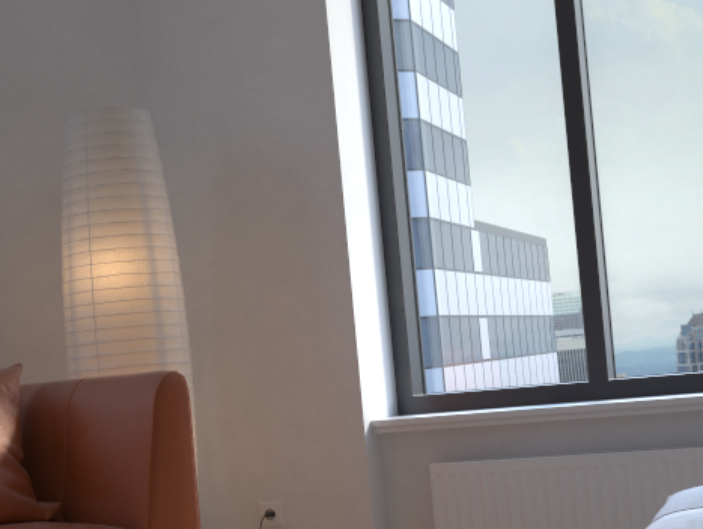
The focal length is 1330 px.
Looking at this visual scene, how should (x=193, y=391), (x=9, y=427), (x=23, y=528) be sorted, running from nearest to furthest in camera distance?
(x=23, y=528) → (x=9, y=427) → (x=193, y=391)

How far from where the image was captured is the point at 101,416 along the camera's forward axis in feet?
10.2

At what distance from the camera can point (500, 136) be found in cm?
437

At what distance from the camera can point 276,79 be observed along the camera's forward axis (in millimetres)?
4135

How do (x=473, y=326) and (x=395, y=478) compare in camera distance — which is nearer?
(x=395, y=478)

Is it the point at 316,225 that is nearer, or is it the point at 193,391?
the point at 193,391

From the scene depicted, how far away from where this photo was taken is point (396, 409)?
14.1ft

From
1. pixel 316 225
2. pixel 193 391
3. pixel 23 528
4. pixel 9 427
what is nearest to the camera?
pixel 23 528

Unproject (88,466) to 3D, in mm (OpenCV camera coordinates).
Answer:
(-623, 476, 3112)

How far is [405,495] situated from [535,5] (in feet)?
5.27

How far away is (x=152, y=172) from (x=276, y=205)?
0.48 m

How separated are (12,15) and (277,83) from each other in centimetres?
84

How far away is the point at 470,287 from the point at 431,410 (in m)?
0.43

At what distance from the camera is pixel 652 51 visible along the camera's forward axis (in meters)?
4.22

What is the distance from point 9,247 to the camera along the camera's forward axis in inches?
160

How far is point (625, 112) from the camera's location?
13.9 ft

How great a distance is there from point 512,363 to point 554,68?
94 cm

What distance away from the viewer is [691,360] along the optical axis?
13.6ft

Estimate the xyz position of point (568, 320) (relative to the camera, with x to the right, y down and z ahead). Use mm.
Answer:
(687, 179, 4265)

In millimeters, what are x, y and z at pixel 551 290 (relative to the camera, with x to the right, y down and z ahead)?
(637, 84, 4288)

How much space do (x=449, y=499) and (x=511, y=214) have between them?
0.97 m

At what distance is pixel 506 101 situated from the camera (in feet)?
14.3

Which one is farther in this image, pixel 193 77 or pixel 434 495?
pixel 193 77
